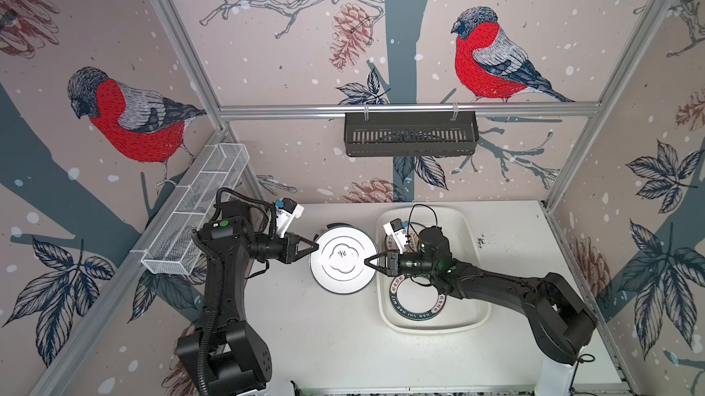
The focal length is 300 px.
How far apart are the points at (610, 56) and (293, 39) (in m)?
0.89
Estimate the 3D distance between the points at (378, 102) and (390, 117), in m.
0.07
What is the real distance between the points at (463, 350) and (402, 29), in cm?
90.8
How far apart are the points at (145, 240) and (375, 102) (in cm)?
72.0
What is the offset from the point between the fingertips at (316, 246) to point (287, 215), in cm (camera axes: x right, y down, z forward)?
-5.3, -7.4, -6.8
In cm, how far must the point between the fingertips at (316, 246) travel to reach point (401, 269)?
22.4
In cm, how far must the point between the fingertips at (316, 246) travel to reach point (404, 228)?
22.9
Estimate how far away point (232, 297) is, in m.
0.47
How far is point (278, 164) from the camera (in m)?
1.12
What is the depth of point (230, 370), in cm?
44.9
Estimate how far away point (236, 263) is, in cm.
52.4
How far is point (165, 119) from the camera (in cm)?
77.1
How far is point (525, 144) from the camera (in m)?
1.07
